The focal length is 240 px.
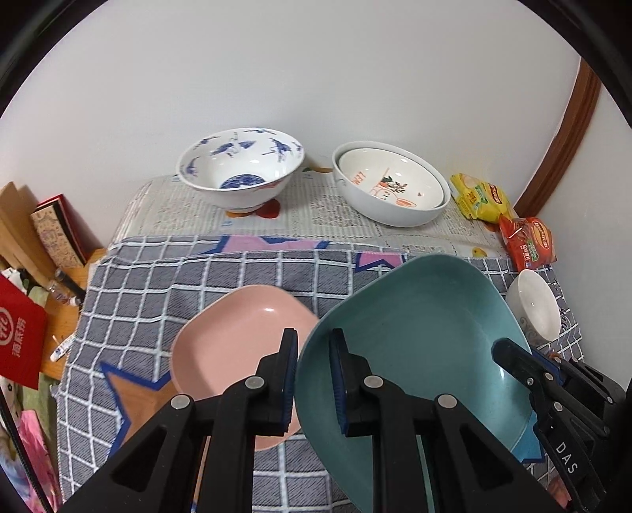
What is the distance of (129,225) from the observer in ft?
1.002

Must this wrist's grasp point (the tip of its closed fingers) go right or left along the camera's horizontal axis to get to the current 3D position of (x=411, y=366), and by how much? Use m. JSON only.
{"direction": "right", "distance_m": 0.062}

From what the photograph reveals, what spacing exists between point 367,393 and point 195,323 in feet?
0.651

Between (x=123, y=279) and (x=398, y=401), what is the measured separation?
335mm

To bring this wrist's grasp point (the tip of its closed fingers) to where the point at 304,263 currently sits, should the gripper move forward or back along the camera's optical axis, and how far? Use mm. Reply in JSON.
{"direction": "forward", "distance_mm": 148}

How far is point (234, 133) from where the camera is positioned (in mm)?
341

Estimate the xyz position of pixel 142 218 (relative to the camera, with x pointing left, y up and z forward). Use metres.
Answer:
(0.274, 0.090, 0.316)

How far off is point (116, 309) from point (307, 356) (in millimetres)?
264

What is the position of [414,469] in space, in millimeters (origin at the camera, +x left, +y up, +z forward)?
(-25, -47, 41)

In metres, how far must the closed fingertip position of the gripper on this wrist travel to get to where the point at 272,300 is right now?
0.119

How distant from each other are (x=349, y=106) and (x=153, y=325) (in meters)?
0.433

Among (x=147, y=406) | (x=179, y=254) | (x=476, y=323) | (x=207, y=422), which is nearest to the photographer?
(x=207, y=422)

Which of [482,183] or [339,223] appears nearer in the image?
[339,223]

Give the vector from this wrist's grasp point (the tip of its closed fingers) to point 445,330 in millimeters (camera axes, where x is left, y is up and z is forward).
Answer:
(-89, -3, 10)

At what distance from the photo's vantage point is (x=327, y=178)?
415mm

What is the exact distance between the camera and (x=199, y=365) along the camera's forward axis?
0.212m

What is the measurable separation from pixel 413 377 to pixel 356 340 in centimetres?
4.7

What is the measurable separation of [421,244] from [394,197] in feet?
0.330

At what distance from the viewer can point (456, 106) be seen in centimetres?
32.3

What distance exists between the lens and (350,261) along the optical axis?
0.296m

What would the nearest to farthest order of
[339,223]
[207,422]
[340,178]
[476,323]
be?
[207,422]
[476,323]
[340,178]
[339,223]

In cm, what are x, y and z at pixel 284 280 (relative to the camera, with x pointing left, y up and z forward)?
(3.0, -0.7, 26.9)

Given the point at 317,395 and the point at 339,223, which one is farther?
the point at 339,223

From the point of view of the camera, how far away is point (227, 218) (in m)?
0.337

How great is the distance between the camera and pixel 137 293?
0.244 meters

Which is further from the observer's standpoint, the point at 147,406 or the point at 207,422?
the point at 147,406

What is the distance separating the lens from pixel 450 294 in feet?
0.459
